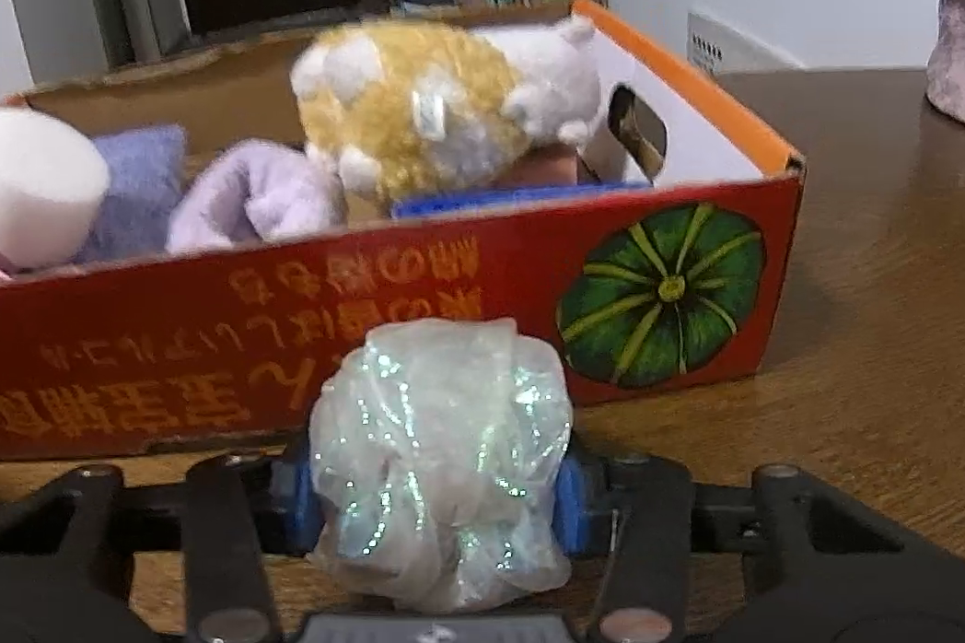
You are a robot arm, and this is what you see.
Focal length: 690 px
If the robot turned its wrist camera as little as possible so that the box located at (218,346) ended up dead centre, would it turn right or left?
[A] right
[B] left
B
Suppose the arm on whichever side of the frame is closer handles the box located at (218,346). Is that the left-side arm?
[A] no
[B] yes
B
